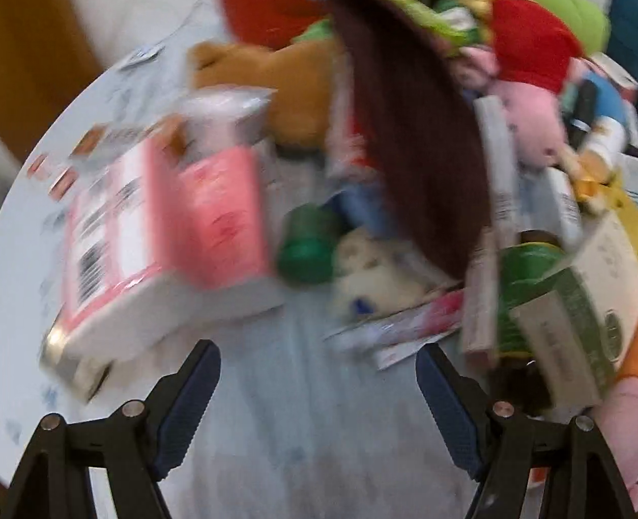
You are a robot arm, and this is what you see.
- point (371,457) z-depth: 0.17 m
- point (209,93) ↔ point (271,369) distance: 0.22 m
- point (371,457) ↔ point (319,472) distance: 0.04 m
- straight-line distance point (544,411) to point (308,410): 0.16 m
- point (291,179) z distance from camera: 0.28 m
